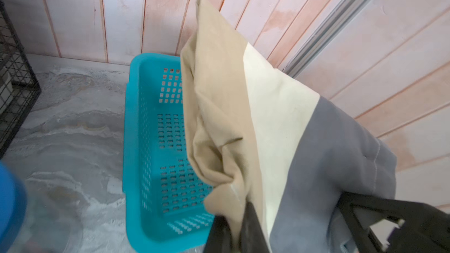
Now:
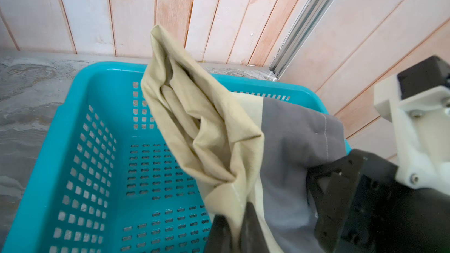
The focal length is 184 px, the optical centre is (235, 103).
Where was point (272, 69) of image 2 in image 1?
hidden
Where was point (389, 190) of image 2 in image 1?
moved
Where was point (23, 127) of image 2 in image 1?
[72, 130]
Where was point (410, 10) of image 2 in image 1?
[396, 61]
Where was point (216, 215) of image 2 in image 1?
on the gripper
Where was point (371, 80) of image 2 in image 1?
[359, 112]
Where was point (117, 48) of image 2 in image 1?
hidden
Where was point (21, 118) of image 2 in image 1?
[70, 122]
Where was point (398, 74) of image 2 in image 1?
moved
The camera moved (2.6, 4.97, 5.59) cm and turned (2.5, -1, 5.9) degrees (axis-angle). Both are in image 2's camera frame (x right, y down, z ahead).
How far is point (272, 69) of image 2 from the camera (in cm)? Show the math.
Same point in image 1: hidden, so can't triangulate
Estimated depth ≈ 53.7 cm
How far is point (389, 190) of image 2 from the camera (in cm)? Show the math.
Same point in image 1: it moved, so can't triangulate
Estimated depth ≈ 11.1 cm
